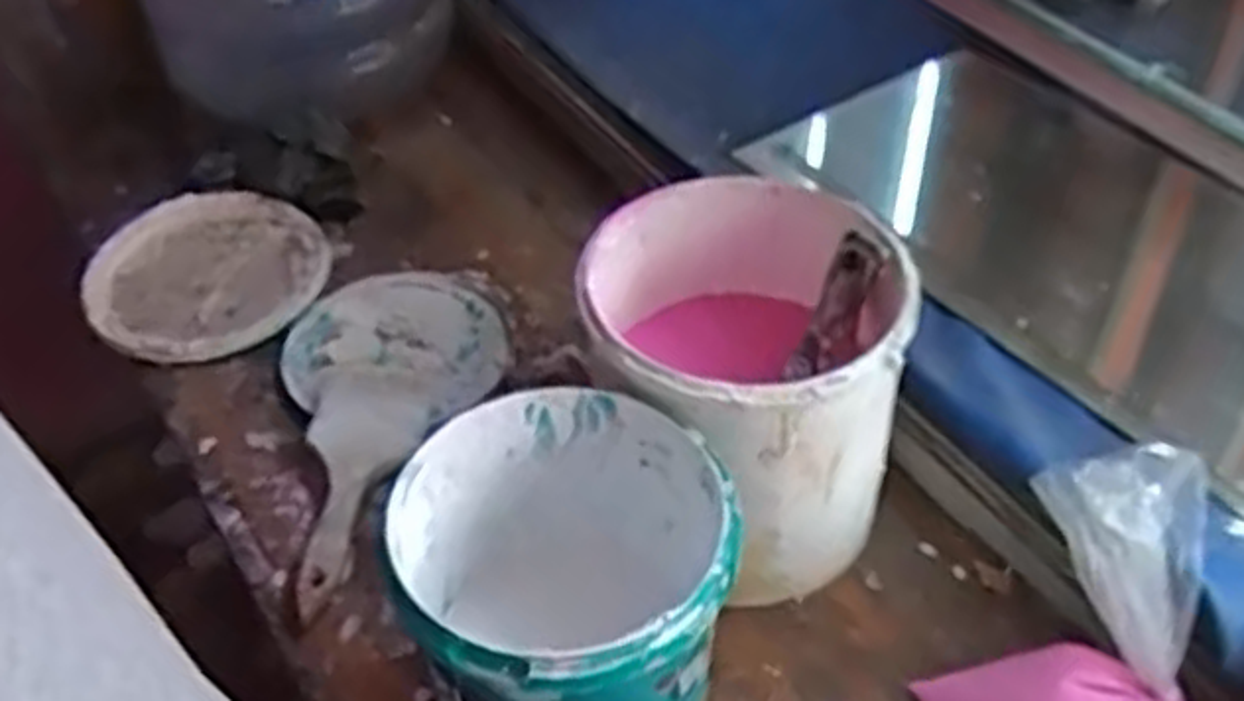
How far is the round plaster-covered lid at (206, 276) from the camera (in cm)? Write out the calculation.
Edge pixels: (82, 276), (328, 276)
Physical span ≈ 19.0 cm
Span in the image = 328 - 82 = 246 px
Focal length ≈ 1230 px
Distance = focal length × physical span / span in the image = 1230 × 19.0 / 246 = 95.0 cm
